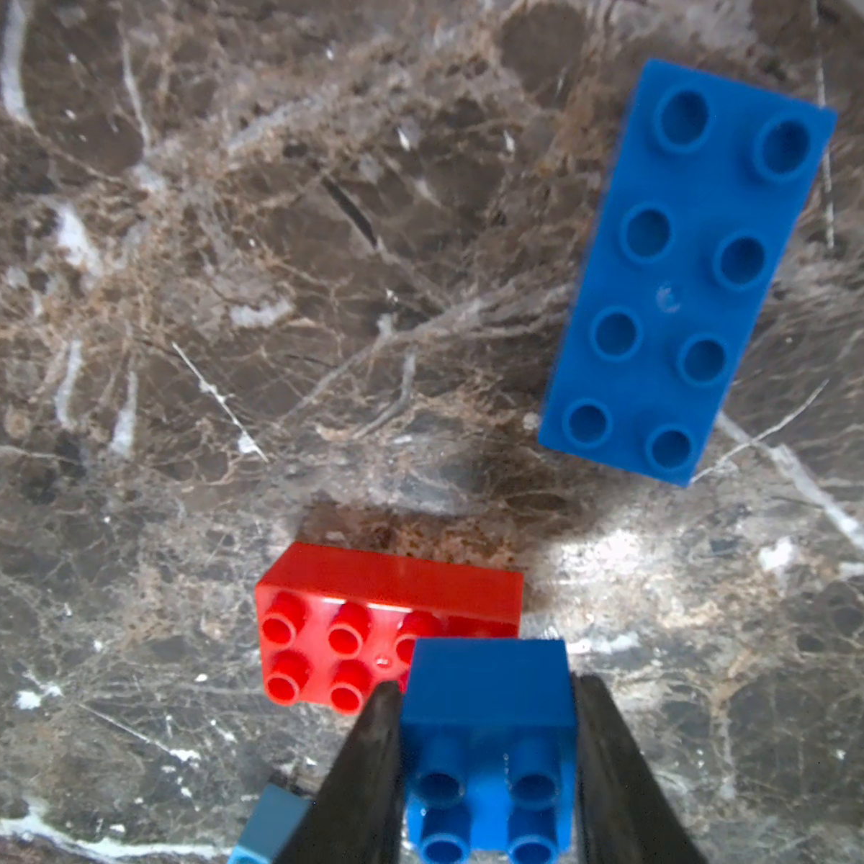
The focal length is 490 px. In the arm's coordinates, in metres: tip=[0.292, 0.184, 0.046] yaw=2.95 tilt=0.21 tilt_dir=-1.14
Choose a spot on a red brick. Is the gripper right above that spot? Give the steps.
Red brick: pixel (339, 644)
Where the gripper would land: (492, 706)
Error right in the picture ~ -0.039 m
Error up in the picture ~ -0.003 m
Picture right, in the arm's axes = (cos(yaw), sin(yaw)) = (cos(2.95), sin(2.95)) = (-0.982, 0.190)
Picture up, in the arm's axes = (-sin(yaw), cos(yaw)) = (-0.190, -0.982)
Move = error right * picture right + error up * picture up = -0.039 * (-0.982, 0.190) + (-0.003) * (-0.190, -0.982) = (0.039, -0.004) m
Goal = tip + move = (0.292, 0.184) + (0.039, -0.004) = (0.331, 0.180) m
Length of the move = sqrt(0.039**2 + (-0.004)**2) = 0.039 m
Lined up (within 0.02 m)? 0.039 >= 0.02, so no
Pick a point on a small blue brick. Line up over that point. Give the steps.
Small blue brick: pixel (487, 777)
Where the gripper would land: (492, 706)
Error right in the picture ~ 0.001 m
Error up in the picture ~ -0.004 m
Picture right, in the arm's axes = (cos(yaw), sin(yaw)) = (cos(2.95), sin(2.95)) = (-0.982, 0.190)
Picture up, in the arm's axes = (-sin(yaw), cos(yaw)) = (-0.190, -0.982)
Move = error right * picture right + error up * picture up = 0.001 * (-0.982, 0.190) + (-0.004) * (-0.190, -0.982) = (0.000, 0.004) m
Goal = tip + move = (0.292, 0.184) + (0.000, 0.004) = (0.292, 0.188) m
Length of the move = sqrt(0.000**2 + 0.004**2) = 0.004 m
Already lined up (within 0.02 m)? 0.004 < 0.02, so yes
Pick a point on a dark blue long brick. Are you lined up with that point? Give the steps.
Dark blue long brick: pixel (686, 276)
Where the gripper would land: (492, 706)
Error right in the picture ~ 0.032 m
Error up in the picture ~ 0.076 m
Picture right, in the arm's axes = (cos(yaw), sin(yaw)) = (cos(2.95), sin(2.95)) = (-0.982, 0.190)
Picture up, in the arm's axes = (-sin(yaw), cos(yaw)) = (-0.190, -0.982)
Move = error right * picture right + error up * picture up = 0.032 * (-0.982, 0.190) + 0.076 * (-0.190, -0.982) = (-0.046, -0.069) m
Goal = tip + move = (0.292, 0.184) + (-0.046, -0.069) = (0.246, 0.115) m
Length of the move = sqrt((-0.046)**2 + (-0.069)**2) = 0.083 m
Lined up (within 0.02 m)? 0.083 >= 0.02, so no
